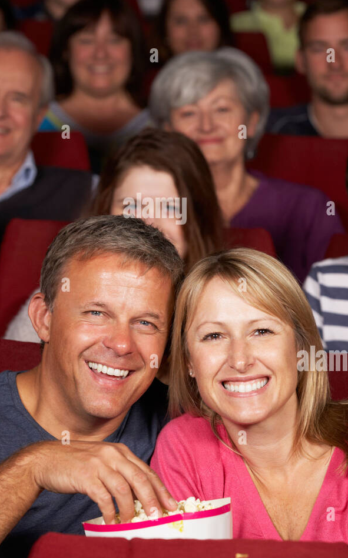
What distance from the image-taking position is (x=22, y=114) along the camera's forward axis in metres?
1.96

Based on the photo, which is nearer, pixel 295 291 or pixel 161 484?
pixel 161 484

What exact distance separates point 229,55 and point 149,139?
0.55 m

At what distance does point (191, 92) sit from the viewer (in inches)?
76.1

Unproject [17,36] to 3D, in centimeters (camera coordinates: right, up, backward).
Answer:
(-32, 50, -209)

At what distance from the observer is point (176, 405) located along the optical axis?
1156mm

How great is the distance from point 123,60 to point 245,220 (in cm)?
63

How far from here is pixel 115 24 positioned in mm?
2308

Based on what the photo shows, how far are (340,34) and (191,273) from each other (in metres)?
1.42

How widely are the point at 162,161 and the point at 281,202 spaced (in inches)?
15.9

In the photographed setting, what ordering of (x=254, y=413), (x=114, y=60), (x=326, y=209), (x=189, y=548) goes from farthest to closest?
(x=114, y=60) > (x=326, y=209) > (x=254, y=413) > (x=189, y=548)

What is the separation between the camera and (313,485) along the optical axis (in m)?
1.07

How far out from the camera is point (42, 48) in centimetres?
266

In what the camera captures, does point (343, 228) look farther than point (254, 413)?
Yes

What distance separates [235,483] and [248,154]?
1.02 metres

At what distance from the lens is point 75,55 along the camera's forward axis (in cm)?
230

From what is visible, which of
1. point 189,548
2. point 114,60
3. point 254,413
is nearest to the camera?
point 189,548

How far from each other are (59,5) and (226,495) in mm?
2017

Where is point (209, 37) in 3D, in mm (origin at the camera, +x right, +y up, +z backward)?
(88, 603, -2548)

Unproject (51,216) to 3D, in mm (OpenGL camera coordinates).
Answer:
(-230, 118, -1924)

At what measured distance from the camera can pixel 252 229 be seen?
161 cm

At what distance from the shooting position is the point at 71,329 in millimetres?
1086
